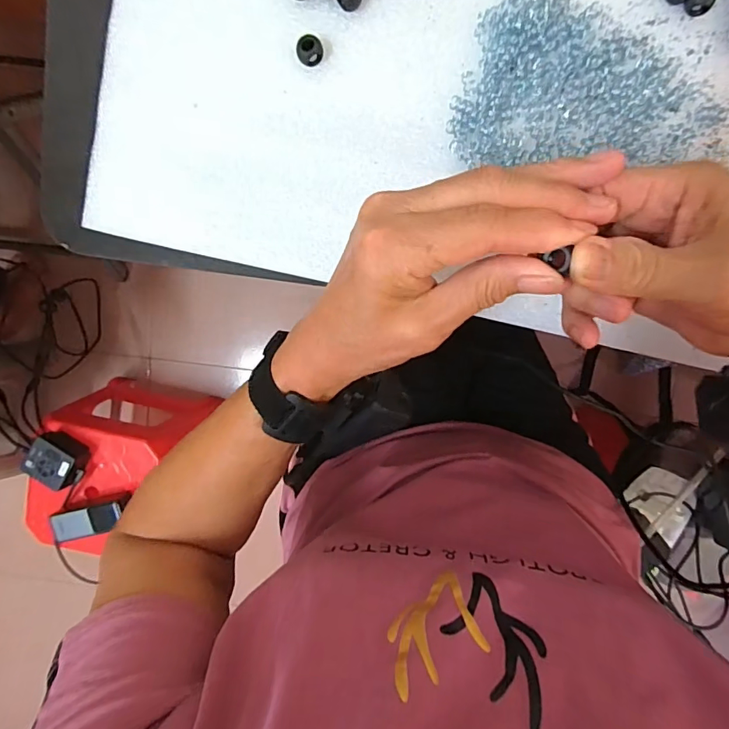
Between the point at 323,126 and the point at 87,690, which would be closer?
the point at 87,690

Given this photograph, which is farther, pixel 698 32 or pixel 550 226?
pixel 698 32

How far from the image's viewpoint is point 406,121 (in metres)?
0.291

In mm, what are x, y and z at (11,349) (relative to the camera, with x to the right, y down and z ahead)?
(-762, -31, 1036)

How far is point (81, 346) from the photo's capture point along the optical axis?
1092 millimetres

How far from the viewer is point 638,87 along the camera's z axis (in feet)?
0.892

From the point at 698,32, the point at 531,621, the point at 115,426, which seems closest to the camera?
the point at 531,621

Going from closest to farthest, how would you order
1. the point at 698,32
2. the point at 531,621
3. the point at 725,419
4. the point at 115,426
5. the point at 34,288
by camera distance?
1. the point at 725,419
2. the point at 531,621
3. the point at 698,32
4. the point at 34,288
5. the point at 115,426

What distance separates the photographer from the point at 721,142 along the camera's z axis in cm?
27.8

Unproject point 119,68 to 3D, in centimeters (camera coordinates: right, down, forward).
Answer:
(-15.3, -18.5, 30.3)

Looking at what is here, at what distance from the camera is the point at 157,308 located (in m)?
1.107

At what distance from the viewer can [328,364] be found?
23.5 centimetres

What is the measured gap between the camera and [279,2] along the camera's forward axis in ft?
0.955

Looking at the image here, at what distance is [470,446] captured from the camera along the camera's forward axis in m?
0.418

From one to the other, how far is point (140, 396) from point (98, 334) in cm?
17.1

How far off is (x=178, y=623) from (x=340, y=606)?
9.2 centimetres

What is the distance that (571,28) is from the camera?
0.892 feet

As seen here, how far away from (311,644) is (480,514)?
159 millimetres

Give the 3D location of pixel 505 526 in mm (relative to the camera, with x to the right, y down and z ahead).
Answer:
(98, 113, 317)

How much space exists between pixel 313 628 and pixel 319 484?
0.751 feet

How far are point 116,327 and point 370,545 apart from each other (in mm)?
1033

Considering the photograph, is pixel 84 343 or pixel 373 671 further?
pixel 84 343

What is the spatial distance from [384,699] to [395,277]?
178 millimetres
